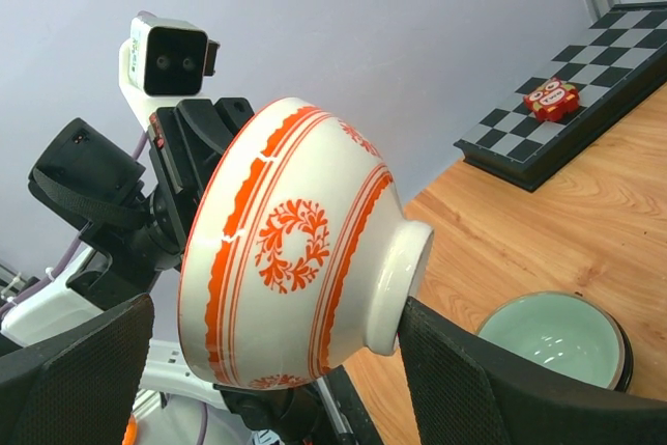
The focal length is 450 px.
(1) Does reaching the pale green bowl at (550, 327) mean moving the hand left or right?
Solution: Right.
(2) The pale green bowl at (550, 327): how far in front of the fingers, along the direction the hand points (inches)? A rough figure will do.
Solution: Approx. 5 inches.
